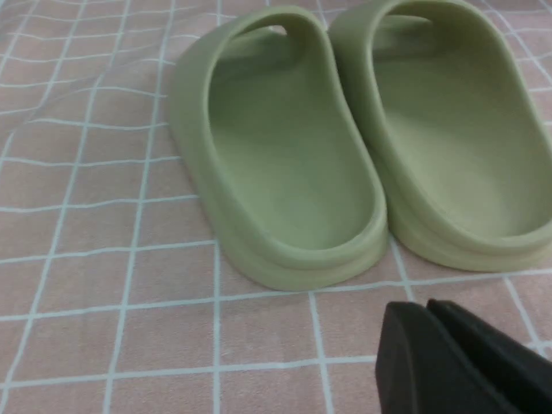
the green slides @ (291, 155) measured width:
9.9 centimeters
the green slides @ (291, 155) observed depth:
31.9 centimeters
